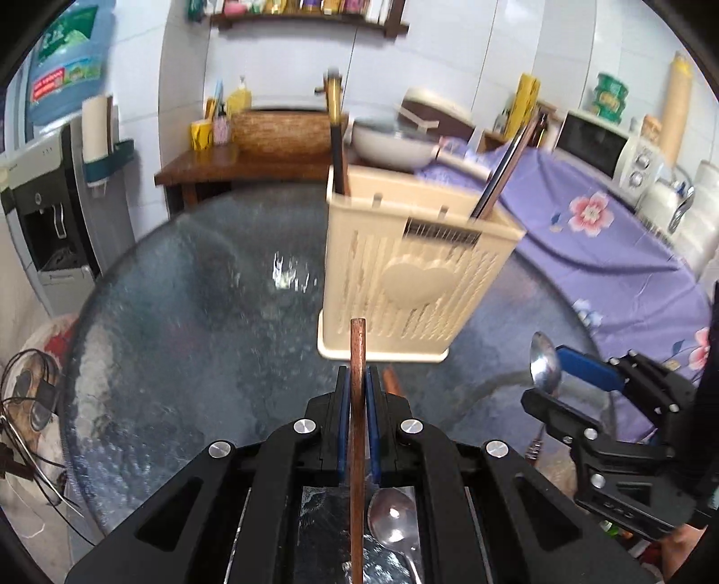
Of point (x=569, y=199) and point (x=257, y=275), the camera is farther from point (x=569, y=199).
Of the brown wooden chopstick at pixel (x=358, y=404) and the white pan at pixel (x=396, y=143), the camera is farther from the white pan.
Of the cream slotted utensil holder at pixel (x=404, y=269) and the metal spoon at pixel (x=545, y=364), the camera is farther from the cream slotted utensil holder.
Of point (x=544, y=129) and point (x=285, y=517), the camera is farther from point (x=544, y=129).
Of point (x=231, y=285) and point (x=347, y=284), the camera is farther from point (x=231, y=285).
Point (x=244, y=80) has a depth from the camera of 0.753 m.
